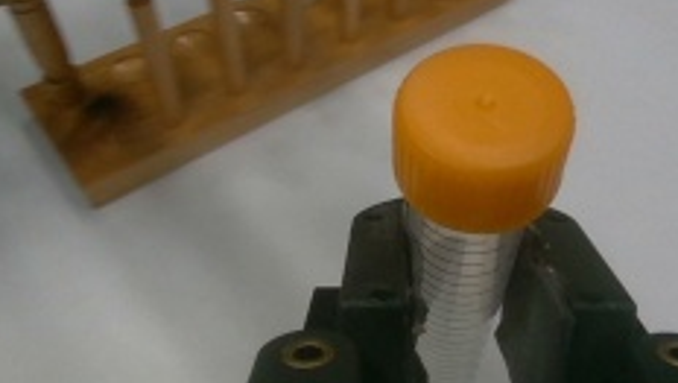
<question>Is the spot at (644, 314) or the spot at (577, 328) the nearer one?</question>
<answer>the spot at (577, 328)</answer>
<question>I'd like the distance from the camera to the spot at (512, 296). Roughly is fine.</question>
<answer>9 centimetres</answer>
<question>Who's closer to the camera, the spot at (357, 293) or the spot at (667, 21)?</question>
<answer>the spot at (357, 293)</answer>
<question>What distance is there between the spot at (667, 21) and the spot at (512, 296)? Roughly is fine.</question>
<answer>31 centimetres</answer>
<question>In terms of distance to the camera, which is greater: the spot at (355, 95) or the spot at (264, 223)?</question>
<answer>the spot at (355, 95)</answer>
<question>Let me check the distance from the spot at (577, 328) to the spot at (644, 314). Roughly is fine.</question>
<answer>19 centimetres</answer>
